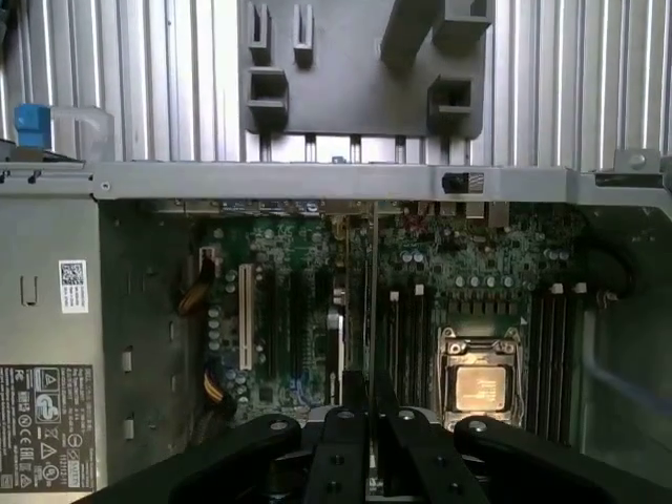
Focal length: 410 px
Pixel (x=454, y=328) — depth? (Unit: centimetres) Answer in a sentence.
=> Relative to the camera, pixel (x=454, y=328) sits at a depth of 35.1 centimetres.
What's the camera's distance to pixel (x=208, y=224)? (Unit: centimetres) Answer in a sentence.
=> The estimated depth of pixel (x=208, y=224) from the camera is 34.0 centimetres.
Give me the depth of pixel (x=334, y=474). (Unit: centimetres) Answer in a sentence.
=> In camera coordinates, pixel (x=334, y=474) has a depth of 8.0 centimetres.
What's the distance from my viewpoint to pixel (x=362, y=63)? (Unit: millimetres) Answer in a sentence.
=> From the viewpoint of this photo, pixel (x=362, y=63) is 350 millimetres away.
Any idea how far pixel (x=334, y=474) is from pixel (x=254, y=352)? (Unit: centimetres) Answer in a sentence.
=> The vector from pixel (x=334, y=474) to pixel (x=254, y=352) has a length of 27.1 centimetres.
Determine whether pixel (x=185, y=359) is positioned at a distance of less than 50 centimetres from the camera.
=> yes
